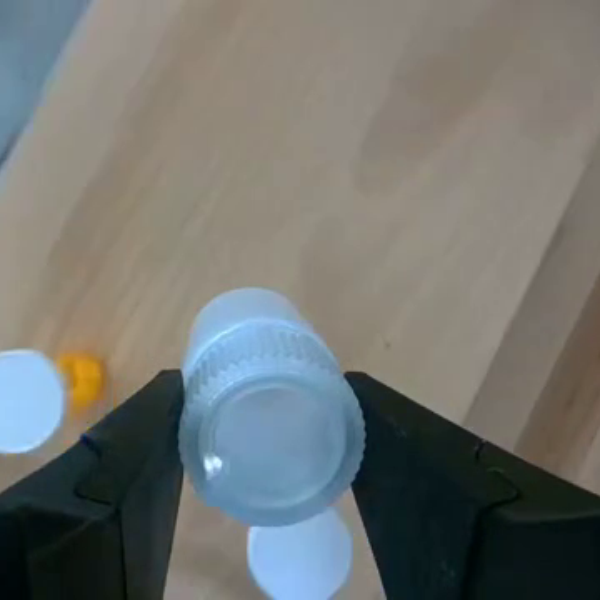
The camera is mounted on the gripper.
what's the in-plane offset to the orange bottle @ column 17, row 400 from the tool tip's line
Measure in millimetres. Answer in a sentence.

The move is 63 mm to the left and 16 mm down.

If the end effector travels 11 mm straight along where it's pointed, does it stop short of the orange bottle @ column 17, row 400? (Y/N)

Y

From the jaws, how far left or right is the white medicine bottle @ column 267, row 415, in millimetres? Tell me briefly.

3 mm to the left, roughly.

